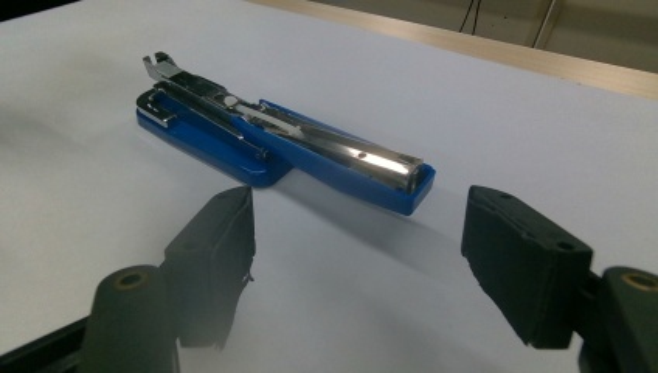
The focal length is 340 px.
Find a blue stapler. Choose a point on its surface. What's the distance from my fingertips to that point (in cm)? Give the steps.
Where the fingertips would meet: at (355, 205), depth ≈ 11.2 cm
Blue stapler: at (255, 139), depth ≈ 18.8 cm
Ahead = object depth - fingertip depth = 18.8 - 11.2 = 7.6 cm
Right of the fingertips ≈ -5.0 cm
Down from the fingertips ≈ -3.2 cm
Straight-line distance = √(ahead² + right² + down²) = √(7.6² + (-5.0)² + (-3.2)²) = 9.6 cm
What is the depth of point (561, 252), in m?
0.065
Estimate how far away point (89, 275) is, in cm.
15.8
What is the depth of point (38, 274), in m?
0.160
